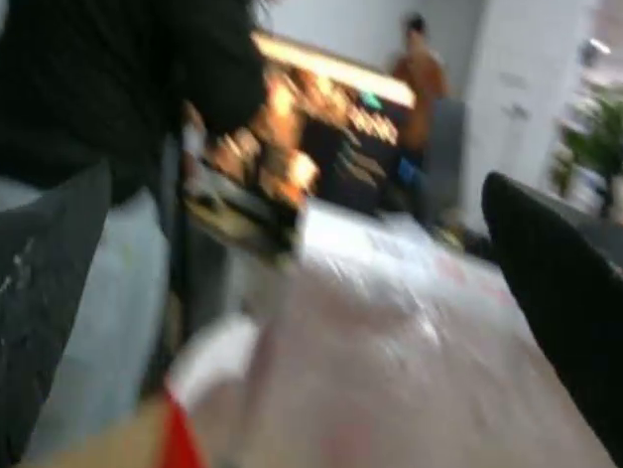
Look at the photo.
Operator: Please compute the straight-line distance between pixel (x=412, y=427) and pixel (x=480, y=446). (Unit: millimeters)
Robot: 52 mm
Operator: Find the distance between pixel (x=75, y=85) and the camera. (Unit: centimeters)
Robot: 75.6 cm
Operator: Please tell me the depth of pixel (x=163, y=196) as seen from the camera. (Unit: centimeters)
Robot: 94.6 cm
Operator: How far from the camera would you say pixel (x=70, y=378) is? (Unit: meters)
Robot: 0.844 m
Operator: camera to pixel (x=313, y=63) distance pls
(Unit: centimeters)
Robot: 149.0 cm
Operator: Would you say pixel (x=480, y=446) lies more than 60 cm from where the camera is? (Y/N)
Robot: N
